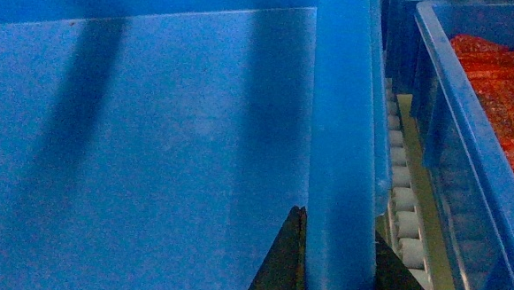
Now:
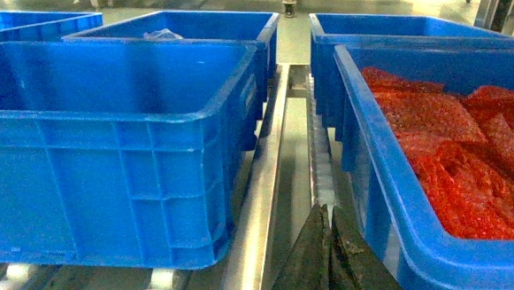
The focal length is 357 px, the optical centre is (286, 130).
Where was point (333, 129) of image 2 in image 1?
[406, 99]
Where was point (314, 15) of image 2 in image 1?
out of view
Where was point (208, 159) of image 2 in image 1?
hidden
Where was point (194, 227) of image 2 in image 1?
hidden
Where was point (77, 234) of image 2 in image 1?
hidden
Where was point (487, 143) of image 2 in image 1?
out of view
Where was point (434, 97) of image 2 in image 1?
out of view
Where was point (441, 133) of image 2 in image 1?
out of view
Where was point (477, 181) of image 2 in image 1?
out of view
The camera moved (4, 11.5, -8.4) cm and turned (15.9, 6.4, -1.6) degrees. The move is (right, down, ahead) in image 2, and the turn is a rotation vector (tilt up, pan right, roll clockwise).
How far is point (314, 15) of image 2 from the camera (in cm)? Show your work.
Match in image 1: out of view, so can't triangulate
Depth by eye ~ 95.0 cm
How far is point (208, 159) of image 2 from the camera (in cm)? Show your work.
Match in image 1: hidden, so can't triangulate
Depth by eye ~ 30.6 cm
